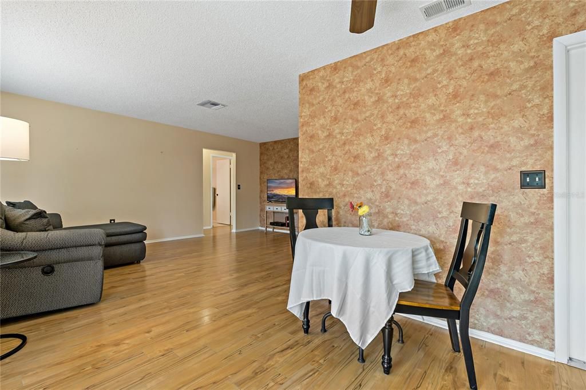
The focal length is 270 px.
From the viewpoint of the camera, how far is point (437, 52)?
226cm

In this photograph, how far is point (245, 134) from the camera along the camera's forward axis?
265 inches

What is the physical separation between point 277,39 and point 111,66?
2.04 meters

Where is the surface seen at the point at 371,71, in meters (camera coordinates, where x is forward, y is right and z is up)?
(2.66, 0.79, 1.24)

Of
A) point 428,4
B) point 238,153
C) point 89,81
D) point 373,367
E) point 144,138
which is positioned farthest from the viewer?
point 238,153

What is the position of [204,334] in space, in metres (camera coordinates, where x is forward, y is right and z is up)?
(2.02, -0.68, -1.06)

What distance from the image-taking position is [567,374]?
1601 mm

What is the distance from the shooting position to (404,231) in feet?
7.93

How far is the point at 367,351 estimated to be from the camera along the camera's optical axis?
182 cm

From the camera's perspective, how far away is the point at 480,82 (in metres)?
2.05

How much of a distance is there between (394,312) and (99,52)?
3.58 metres

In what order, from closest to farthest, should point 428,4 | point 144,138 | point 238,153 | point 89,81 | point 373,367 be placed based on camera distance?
1. point 373,367
2. point 428,4
3. point 89,81
4. point 144,138
5. point 238,153

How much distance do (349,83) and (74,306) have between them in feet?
11.4

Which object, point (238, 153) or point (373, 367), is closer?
point (373, 367)

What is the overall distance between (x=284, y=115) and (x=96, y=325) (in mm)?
4173

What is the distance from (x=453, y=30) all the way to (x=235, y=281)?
3302mm

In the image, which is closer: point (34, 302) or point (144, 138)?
point (34, 302)

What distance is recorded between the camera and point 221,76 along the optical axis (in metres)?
3.35

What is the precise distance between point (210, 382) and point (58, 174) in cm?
468

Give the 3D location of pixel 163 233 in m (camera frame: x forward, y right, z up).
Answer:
(5.79, -2.83, -0.84)

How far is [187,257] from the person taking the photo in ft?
14.4

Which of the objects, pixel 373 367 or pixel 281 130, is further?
pixel 281 130

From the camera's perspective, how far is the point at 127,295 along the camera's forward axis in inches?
109
